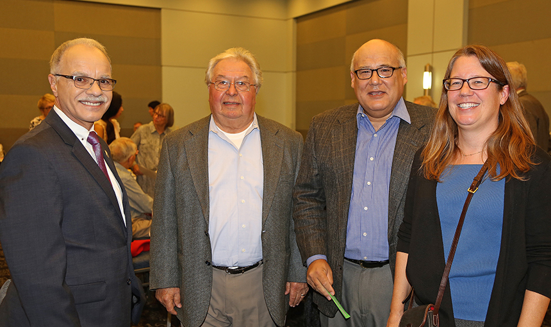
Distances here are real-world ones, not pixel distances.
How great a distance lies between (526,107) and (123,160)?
3889mm

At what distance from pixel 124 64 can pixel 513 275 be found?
976 centimetres

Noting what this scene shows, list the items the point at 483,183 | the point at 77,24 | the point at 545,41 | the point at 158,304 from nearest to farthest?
1. the point at 483,183
2. the point at 158,304
3. the point at 545,41
4. the point at 77,24

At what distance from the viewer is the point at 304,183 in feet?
7.42

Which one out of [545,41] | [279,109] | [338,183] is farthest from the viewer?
[279,109]

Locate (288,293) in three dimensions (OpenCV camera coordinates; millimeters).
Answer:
(70, 696, 2379)

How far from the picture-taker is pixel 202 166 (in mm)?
2261

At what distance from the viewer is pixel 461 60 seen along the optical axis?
1637 millimetres

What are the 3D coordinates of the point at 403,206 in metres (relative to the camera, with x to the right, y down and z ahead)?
(0.58, 0.19, 2.00)

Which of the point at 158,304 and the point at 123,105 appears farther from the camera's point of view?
the point at 123,105

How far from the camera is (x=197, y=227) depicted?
2.21m

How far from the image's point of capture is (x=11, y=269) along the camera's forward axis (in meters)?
1.44

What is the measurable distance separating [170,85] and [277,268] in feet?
28.6

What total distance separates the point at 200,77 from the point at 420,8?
201 inches

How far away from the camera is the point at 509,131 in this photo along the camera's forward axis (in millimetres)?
1602

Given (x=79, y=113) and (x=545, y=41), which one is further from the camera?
(x=545, y=41)

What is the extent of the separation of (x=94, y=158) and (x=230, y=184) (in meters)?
0.71

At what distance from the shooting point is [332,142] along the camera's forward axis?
87.8 inches

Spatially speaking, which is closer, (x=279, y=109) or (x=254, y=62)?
(x=254, y=62)

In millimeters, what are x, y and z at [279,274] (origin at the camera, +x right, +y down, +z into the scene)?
(18, 561, 2254)

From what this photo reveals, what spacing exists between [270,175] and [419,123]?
2.57 ft

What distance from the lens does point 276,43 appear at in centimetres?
1147

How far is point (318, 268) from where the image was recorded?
2.09 m
